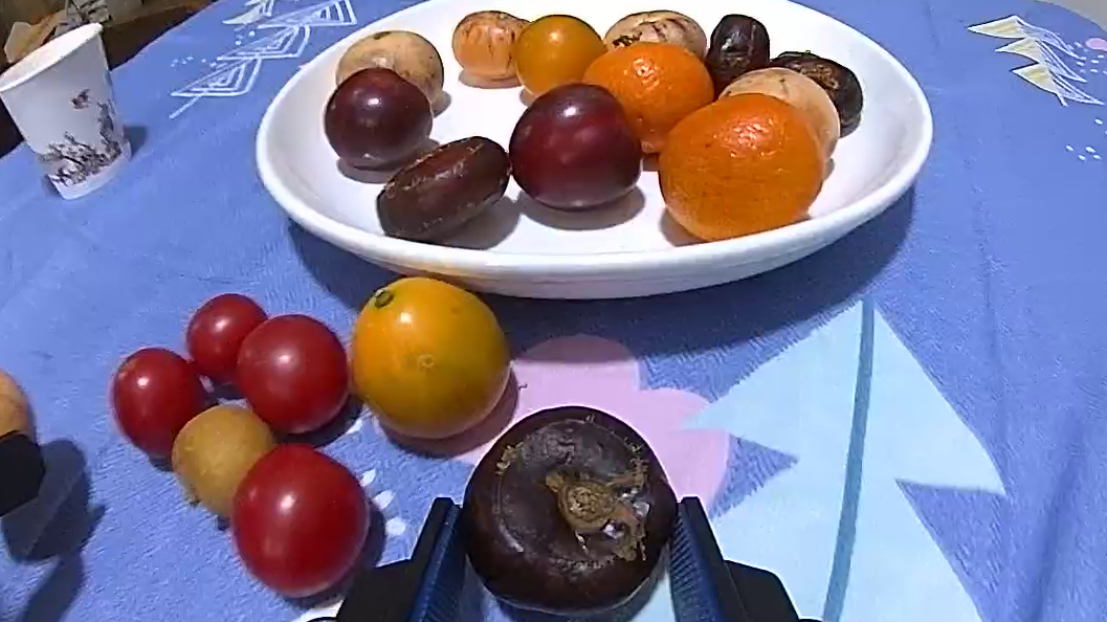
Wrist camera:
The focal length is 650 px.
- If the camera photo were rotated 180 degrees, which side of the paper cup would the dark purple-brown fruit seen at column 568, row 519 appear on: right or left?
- left
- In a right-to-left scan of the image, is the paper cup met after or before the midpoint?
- after
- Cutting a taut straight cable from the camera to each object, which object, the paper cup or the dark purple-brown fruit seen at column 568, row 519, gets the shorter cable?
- the dark purple-brown fruit
